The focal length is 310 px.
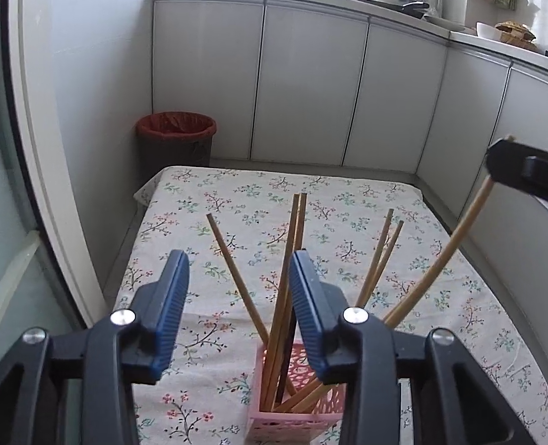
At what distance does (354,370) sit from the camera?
72mm

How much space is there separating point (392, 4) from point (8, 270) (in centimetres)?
140.4

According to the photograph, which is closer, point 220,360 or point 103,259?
point 220,360

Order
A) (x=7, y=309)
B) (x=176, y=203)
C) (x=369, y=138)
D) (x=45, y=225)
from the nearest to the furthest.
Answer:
(x=7, y=309)
(x=45, y=225)
(x=176, y=203)
(x=369, y=138)

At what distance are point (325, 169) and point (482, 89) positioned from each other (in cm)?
74.5

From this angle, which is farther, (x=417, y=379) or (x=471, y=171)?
(x=471, y=171)

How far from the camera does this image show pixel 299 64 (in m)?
0.996

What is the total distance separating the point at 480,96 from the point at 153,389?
4.083 ft

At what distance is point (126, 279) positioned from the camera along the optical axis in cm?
38.1

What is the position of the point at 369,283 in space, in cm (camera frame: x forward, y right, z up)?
(22.5, 7.4, -4.8)

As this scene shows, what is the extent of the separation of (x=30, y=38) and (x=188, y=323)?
1.144 ft

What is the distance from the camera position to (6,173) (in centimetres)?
19.0

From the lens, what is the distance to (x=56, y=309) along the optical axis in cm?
29.2

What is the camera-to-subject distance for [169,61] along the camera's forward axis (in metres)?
0.932

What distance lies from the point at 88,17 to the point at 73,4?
0.075 metres

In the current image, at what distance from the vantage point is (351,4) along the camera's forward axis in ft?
2.836

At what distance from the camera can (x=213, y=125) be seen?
936mm

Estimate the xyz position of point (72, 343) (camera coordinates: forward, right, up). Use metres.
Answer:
(0.067, -0.054, -0.036)

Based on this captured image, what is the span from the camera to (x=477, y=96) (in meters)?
0.889

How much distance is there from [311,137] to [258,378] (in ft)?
3.557

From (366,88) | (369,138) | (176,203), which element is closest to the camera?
(176,203)

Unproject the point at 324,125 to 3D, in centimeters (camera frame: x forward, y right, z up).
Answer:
(115.8, 20.6, 37.8)

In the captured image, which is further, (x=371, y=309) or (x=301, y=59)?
(x=301, y=59)
